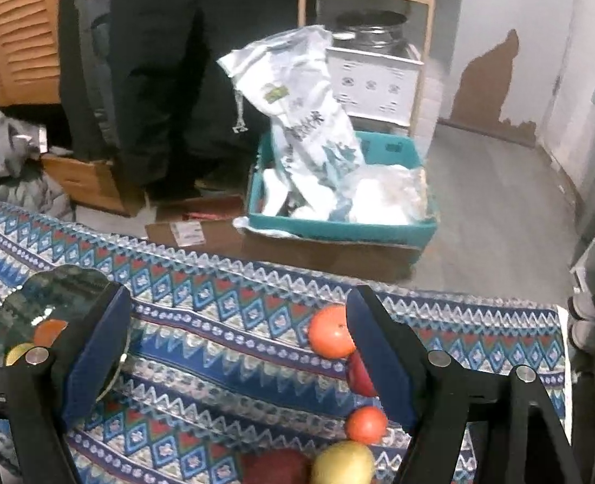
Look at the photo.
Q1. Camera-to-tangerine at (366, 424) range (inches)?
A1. 12.8 in

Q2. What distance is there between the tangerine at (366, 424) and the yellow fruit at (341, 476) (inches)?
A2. 2.8 in

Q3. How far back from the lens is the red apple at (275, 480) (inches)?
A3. 10.1 in

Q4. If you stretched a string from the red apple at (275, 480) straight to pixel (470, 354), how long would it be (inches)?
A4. 12.0 in

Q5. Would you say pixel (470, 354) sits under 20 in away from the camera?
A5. yep

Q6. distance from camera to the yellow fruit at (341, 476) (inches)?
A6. 10.5 in

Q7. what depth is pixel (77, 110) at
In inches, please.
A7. 23.0 in

